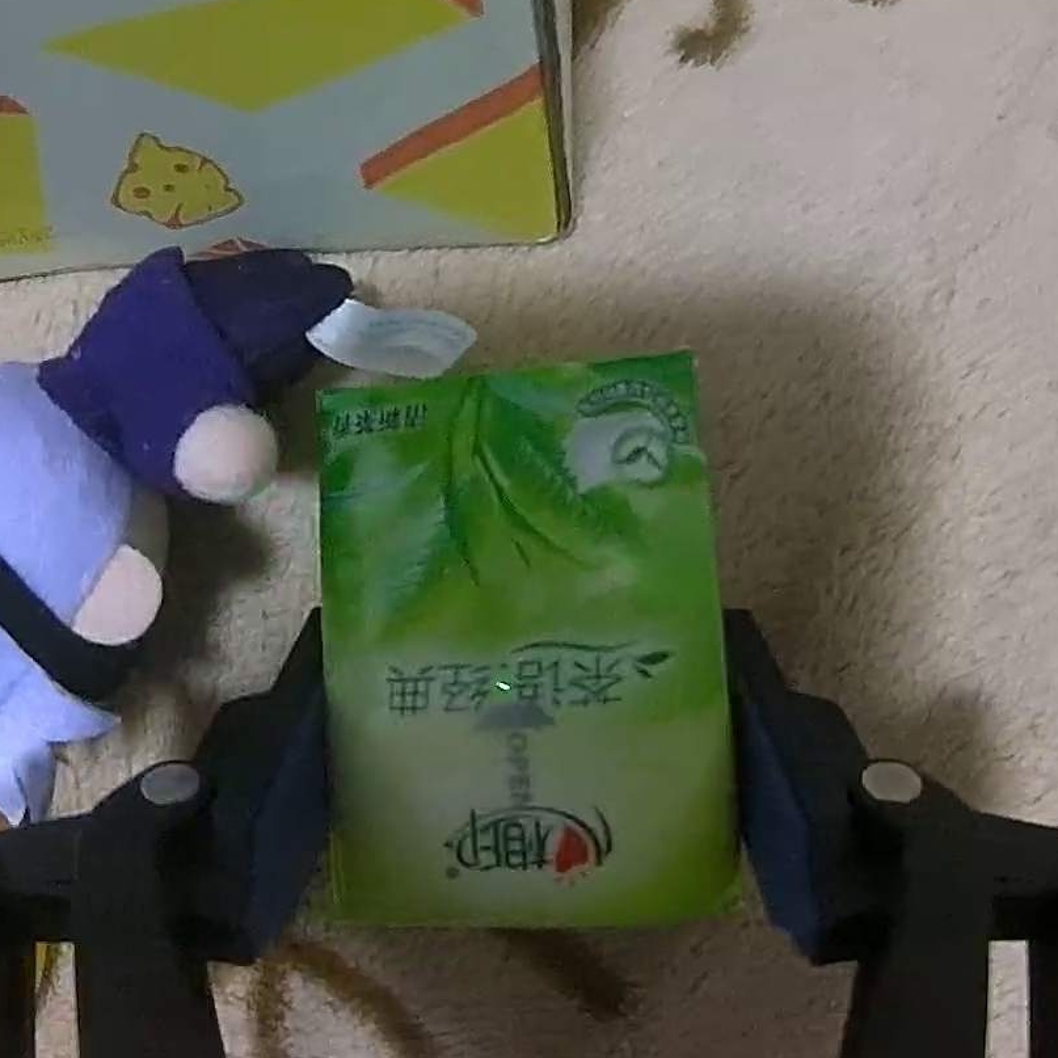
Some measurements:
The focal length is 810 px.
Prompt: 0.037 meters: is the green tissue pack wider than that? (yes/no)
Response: yes

